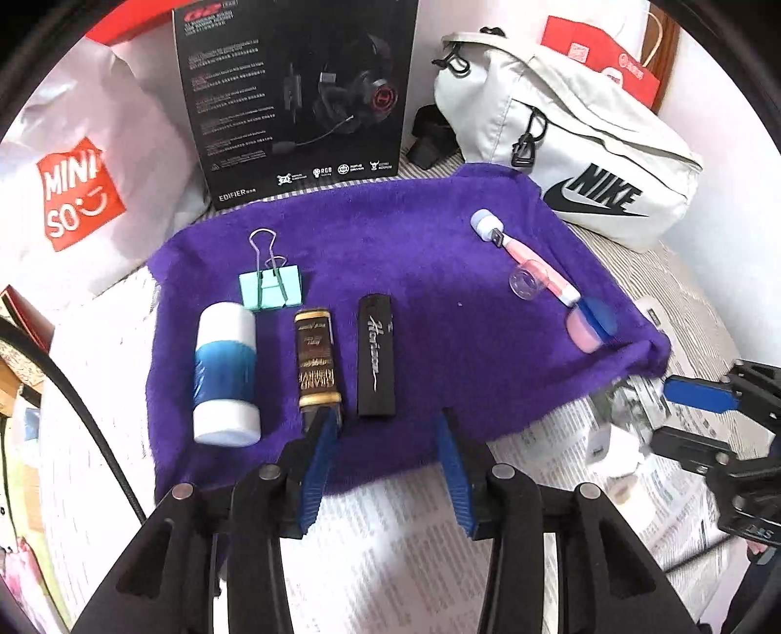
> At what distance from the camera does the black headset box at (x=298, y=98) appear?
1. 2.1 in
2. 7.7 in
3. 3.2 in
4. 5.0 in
2
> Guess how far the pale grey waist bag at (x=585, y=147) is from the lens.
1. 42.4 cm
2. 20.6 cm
2
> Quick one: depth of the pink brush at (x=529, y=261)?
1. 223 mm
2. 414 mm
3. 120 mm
1
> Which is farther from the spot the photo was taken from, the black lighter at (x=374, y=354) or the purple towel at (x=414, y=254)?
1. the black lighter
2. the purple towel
2
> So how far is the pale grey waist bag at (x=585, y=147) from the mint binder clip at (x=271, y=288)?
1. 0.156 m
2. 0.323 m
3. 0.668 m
2
